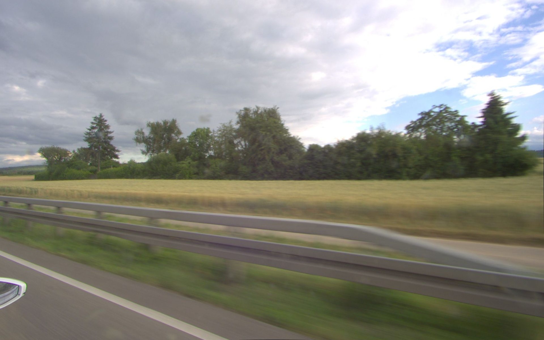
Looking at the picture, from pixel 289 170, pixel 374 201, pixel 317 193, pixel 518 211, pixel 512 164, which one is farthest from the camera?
pixel 289 170

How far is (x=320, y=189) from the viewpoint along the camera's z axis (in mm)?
20318

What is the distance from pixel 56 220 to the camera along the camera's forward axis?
21.9 ft

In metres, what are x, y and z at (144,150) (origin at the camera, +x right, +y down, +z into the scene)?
(-34.51, -6.31, 75.11)

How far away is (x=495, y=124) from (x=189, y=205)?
3202cm

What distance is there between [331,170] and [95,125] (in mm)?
59419

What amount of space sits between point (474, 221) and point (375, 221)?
11.4 feet

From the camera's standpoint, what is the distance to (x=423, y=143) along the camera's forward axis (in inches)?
1530

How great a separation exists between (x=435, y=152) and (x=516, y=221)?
24.2 m

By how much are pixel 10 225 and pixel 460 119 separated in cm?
5352

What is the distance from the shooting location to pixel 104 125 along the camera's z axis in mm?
67697

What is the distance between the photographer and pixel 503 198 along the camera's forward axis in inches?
488

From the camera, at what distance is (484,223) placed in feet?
33.1

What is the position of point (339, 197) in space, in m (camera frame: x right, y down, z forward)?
(3.42, 1.07, 14.21)

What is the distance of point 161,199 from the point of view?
2037 cm

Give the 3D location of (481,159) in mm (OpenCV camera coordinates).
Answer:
(21618, -1547, 28696)

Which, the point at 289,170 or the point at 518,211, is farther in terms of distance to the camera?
the point at 289,170

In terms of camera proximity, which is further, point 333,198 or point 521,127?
point 521,127

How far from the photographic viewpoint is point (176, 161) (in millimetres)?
55259

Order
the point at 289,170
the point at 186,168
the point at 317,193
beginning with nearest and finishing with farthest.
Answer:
the point at 317,193 < the point at 289,170 < the point at 186,168

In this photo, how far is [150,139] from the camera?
73.5 m

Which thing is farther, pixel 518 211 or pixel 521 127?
pixel 521 127

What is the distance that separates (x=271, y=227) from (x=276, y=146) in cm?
2964
